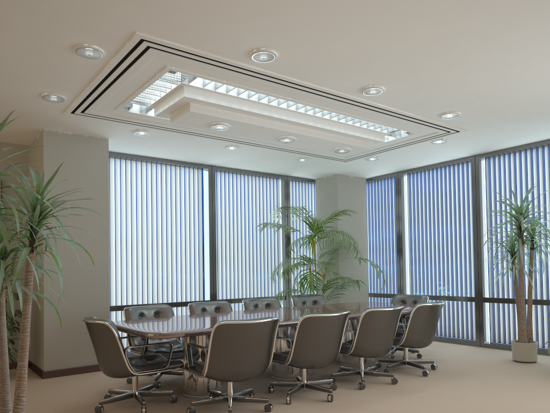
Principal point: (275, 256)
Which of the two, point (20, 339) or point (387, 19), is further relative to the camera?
point (387, 19)

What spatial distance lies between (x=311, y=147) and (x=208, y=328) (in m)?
3.01

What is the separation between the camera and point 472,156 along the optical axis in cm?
758

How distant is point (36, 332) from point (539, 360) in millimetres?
6634

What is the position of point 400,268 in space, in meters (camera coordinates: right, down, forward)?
(2.31, 0.20, 8.70)

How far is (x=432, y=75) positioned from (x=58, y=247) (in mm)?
4666

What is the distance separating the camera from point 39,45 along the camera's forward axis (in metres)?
3.68

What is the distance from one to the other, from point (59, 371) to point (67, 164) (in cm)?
258

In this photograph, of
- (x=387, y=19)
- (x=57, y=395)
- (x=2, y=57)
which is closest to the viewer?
(x=387, y=19)

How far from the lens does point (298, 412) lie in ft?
13.8

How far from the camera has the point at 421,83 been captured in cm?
457

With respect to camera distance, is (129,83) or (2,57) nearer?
(2,57)

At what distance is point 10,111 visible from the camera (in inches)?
204

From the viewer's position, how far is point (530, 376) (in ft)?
17.8

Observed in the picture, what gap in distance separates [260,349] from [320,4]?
2.69 m

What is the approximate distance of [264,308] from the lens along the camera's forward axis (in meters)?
6.32

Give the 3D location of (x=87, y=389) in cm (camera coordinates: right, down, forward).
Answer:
(-204, 144, 516)

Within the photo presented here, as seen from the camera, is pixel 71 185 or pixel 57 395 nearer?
pixel 57 395

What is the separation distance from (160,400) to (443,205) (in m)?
5.83

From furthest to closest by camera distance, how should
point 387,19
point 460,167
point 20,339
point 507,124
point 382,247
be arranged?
1. point 382,247
2. point 460,167
3. point 507,124
4. point 387,19
5. point 20,339

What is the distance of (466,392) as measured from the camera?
4.79m

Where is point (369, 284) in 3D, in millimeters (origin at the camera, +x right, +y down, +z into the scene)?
(1903, 557, 9506)

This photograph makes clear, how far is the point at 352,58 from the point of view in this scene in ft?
13.2
